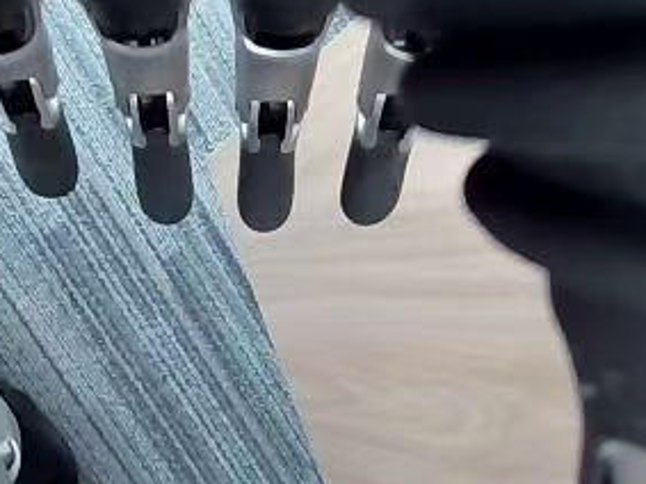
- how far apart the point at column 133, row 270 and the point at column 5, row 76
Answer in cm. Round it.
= 50
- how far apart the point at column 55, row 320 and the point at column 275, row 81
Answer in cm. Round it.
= 49
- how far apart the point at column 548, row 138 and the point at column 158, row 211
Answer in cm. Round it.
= 14
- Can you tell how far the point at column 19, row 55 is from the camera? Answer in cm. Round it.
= 12
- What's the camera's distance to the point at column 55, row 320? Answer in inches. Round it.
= 23
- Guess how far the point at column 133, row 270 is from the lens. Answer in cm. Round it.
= 61
